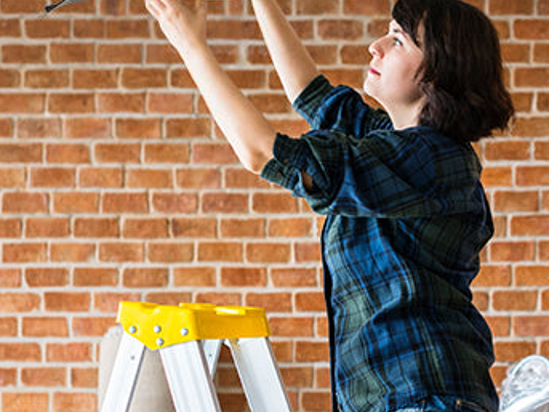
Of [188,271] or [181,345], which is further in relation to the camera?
[188,271]

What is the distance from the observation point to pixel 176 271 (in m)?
3.38

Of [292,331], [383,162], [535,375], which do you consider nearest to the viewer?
[383,162]

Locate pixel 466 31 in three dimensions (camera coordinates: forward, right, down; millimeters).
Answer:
(1773, 303, -275)

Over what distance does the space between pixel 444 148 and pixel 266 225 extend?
1.71m

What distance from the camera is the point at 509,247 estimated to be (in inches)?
132

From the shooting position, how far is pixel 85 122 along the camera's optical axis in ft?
11.2

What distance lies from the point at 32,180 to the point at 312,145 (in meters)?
1.98

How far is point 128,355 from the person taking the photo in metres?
1.94

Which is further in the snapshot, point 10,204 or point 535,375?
point 10,204

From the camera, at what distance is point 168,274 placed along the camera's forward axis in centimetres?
338

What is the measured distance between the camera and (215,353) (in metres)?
2.13

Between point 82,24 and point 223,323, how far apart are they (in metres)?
1.69

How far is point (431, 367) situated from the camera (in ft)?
5.34

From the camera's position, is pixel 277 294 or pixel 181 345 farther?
pixel 277 294

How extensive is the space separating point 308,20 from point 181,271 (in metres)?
0.83

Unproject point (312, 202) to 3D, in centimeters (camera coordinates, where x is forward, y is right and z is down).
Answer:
(159, 5, 0)

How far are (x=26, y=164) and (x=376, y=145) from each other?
198cm

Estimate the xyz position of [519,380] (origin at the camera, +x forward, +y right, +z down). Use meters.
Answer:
(2.89, 0.63, 0.45)

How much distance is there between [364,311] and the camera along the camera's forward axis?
170 centimetres

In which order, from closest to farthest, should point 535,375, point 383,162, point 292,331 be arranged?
point 383,162 < point 535,375 < point 292,331

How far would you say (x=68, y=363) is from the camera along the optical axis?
3371mm

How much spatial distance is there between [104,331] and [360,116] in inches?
63.7
